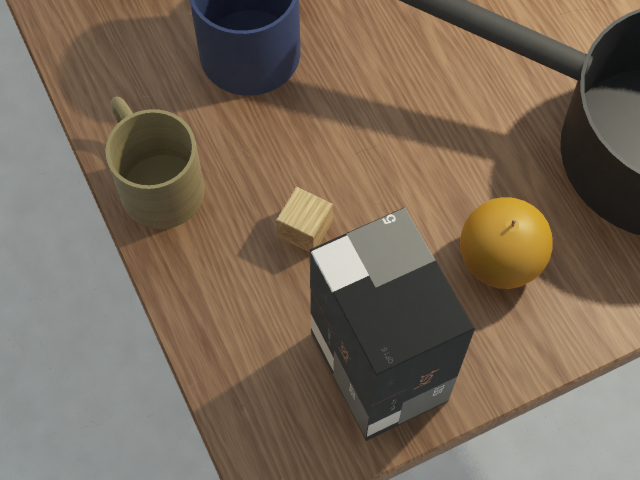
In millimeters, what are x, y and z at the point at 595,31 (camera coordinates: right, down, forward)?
(247, -187, 1035)

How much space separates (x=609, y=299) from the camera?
0.931 m

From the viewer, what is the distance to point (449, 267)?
94.2 centimetres

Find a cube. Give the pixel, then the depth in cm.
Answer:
[304, 219], 92.2 cm

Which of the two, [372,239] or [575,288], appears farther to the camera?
[575,288]

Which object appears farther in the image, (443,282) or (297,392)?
(297,392)

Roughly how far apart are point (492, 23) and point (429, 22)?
0.451 ft

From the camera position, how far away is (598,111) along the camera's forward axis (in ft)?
3.271

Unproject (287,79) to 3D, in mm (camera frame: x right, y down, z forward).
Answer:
(-29, -141, 1012)

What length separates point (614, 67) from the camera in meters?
0.998

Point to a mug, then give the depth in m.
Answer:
[154, 161], 0.977 m

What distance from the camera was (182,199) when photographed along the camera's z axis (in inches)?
36.32

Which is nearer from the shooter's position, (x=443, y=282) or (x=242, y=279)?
(x=443, y=282)

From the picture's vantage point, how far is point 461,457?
1.745 meters

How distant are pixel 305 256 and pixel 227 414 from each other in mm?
146

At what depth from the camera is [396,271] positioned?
757 mm

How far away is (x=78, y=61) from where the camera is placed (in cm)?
102.2

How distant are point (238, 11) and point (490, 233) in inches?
12.80

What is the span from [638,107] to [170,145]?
404 mm
